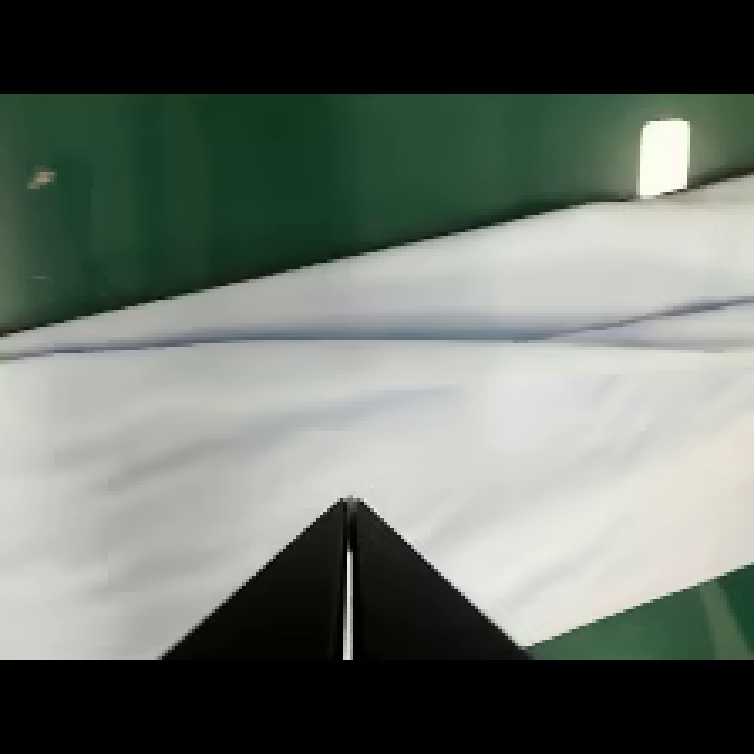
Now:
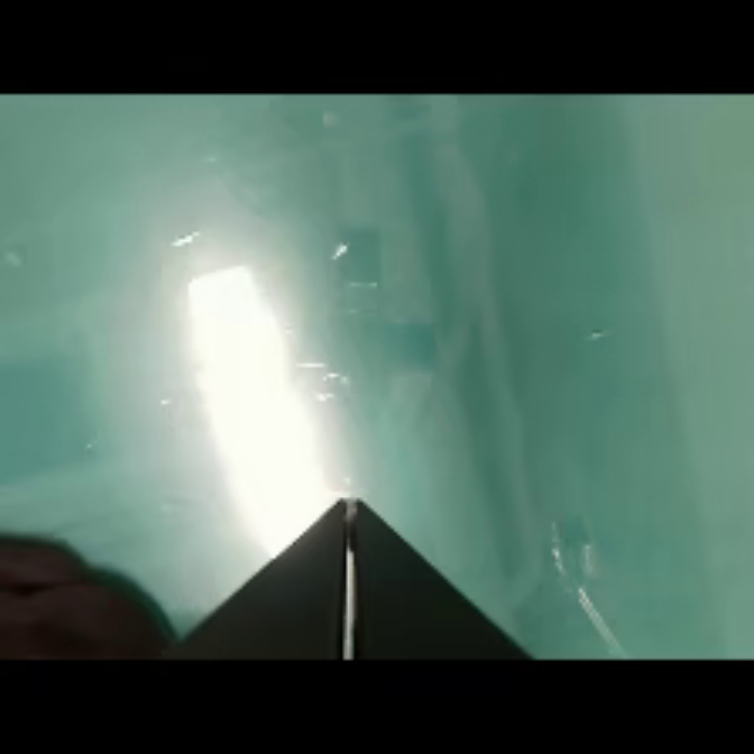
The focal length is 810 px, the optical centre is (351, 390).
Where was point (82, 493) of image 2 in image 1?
out of view
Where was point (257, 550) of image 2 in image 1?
out of view
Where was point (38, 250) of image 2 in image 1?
out of view
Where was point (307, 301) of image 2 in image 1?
out of view
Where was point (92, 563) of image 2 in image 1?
out of view
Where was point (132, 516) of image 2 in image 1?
out of view
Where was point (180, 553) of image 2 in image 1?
out of view
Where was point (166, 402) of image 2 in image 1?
out of view
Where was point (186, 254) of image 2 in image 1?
out of view
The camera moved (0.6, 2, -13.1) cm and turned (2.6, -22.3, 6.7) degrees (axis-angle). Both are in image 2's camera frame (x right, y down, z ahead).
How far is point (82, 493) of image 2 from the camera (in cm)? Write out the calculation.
Same point in image 1: out of view, so can't triangulate
Depth ≈ 42.7 cm
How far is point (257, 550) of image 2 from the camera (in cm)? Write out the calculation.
Same point in image 1: out of view, so can't triangulate
Depth ≈ 42.9 cm
